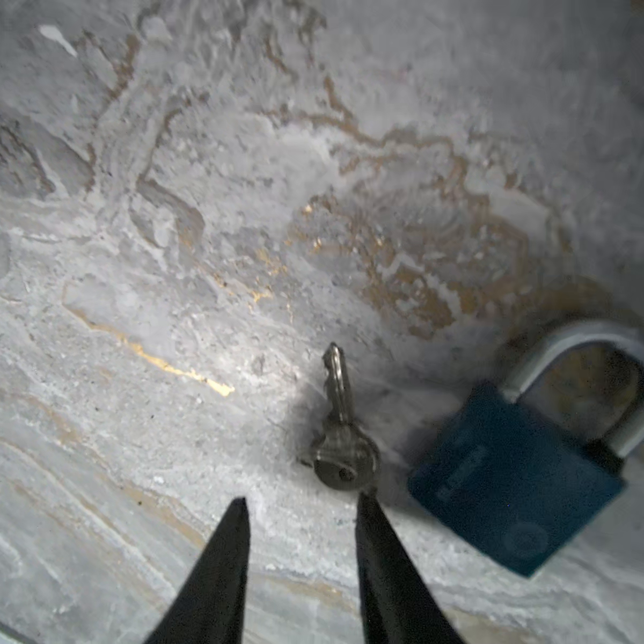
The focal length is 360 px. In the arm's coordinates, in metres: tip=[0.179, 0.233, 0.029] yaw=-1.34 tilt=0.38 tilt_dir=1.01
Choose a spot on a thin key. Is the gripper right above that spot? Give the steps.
Thin key: at (337, 383)
Going straight down, the gripper lands at: (316, 473)
Error right in the image ≈ 0.006 m
Error up in the image ≈ 0.027 m
Image right, in the arm's axes = (cos(yaw), sin(yaw)) = (cos(-1.34), sin(-1.34)) = (0.229, -0.973)
Image up, in the arm's axes = (-sin(yaw), cos(yaw)) = (0.973, 0.229)
Move = error right × image right + error up × image up = 0.006 × (0.229, -0.973) + 0.027 × (0.973, 0.229) = (0.028, 0.000) m
New position = tip + move = (0.179, 0.233) + (0.028, 0.000) = (0.207, 0.233) m
Length of the move = √(0.028² + 0.000²) = 0.028 m
Lined up (within 0.02 m)? 0.028 ≥ 0.02, so no
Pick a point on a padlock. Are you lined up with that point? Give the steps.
Padlock: at (509, 481)
Going straight down, the gripper lands at: (316, 473)
Error right in the image ≈ 0.050 m
Error up in the image ≈ 0.014 m (as if seen from straight overhead; perspective puts the point's pixel below the landing spot)
Image right, in the arm's axes = (cos(yaw), sin(yaw)) = (cos(-1.34), sin(-1.34)) = (0.229, -0.973)
Image up, in the arm's axes = (-sin(yaw), cos(yaw)) = (0.973, 0.229)
Move = error right × image right + error up × image up = 0.050 × (0.229, -0.973) + 0.014 × (0.973, 0.229) = (0.025, -0.045) m
New position = tip + move = (0.179, 0.233) + (0.025, -0.045) = (0.204, 0.188) m
Length of the move = √(0.025² + (-0.045)²) = 0.051 m
Lined up (within 0.02 m)? 0.051 ≥ 0.02, so no
